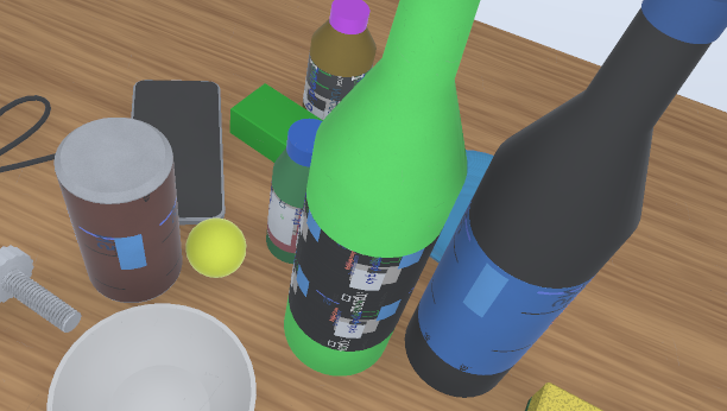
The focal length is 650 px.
Verify: the point at column 315, row 182 has smaller depth from the camera than the point at column 669, row 299.
1: No
2: Yes
2
What's the depth to the can at pixel column 122, row 206?
1: 35.5 cm
2: 17.5 cm
1
Is it the point at column 413, row 328 or the point at column 606, row 83 that's farther from the camera?
1: the point at column 413, row 328
2: the point at column 606, row 83
1
Quick one: depth of the point at column 482, row 181?
1: 73.3 cm
2: 15.4 cm
3: 33.6 cm
4: 7.0 cm
3
The point at column 522, row 317 is how far from the camera?
1: 64.9 cm
2: 35.3 cm
3: 119.4 cm
2
Find the distance between the can at pixel column 122, row 206 and the point at column 606, row 83.
1: 107.6 cm
2: 52.2 cm
3: 25.3 cm
3
Say the depth of the point at column 195, row 314.
1: 40.8 cm
2: 12.8 cm
3: 22.9 cm
4: 72.6 cm
1
